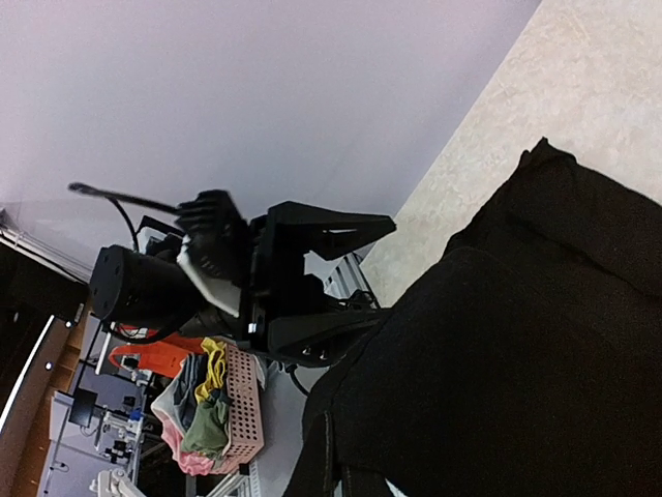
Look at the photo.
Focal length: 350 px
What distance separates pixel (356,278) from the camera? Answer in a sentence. The distance from the camera to pixel (356,278) is 26.3 inches.
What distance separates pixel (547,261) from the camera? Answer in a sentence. The distance from the camera to pixel (547,261) is 12.9 inches.
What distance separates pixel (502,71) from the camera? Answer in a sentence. The distance from the camera to pixel (502,71) is 20.9 inches.
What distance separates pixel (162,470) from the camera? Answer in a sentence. The distance from the camera to pixel (162,470) is 103.3 inches.
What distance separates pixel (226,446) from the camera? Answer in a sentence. The distance from the camera to pixel (226,446) is 25.0 inches.
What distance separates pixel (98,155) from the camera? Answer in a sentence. The distance from the camera to pixel (98,155) is 20.2 inches.
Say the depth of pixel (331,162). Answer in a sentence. The distance from the camera to pixel (331,162) is 24.2 inches.
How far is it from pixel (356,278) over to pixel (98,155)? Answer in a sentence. Pixel (356,278) and pixel (98,155) sit about 20.8 inches from each other.
